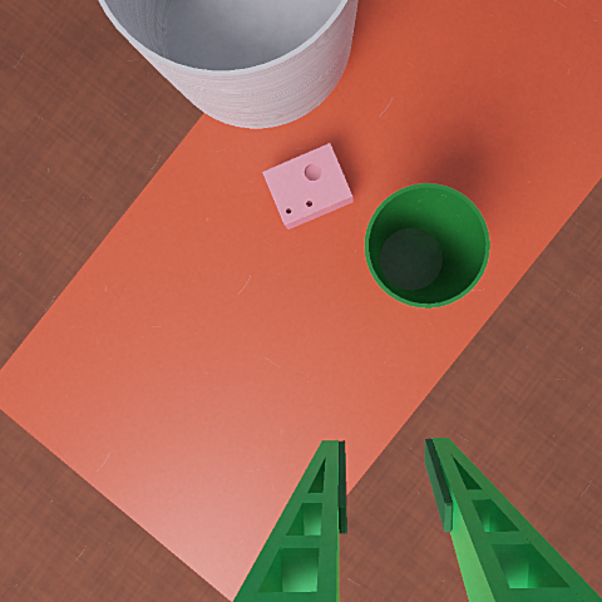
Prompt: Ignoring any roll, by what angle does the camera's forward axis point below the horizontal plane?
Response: 84°

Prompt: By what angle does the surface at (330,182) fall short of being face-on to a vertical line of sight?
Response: 0°

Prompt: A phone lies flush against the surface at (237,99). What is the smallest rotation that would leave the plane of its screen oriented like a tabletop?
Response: 86°

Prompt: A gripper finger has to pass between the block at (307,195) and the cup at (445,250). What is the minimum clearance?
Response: 3.7 cm

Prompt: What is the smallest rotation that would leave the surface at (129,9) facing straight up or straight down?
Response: 86°

